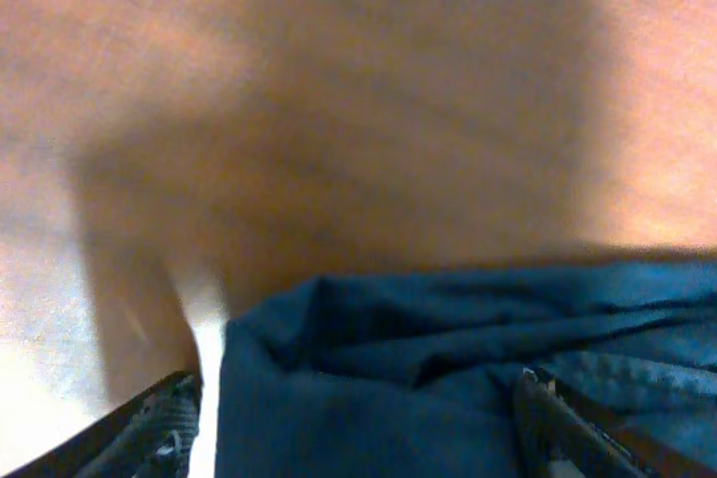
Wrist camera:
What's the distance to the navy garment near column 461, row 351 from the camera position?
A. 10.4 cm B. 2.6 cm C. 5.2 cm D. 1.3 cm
A. 10.4 cm
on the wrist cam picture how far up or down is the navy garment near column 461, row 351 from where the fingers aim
up: 0.2 cm
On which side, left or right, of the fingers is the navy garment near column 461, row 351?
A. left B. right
B. right
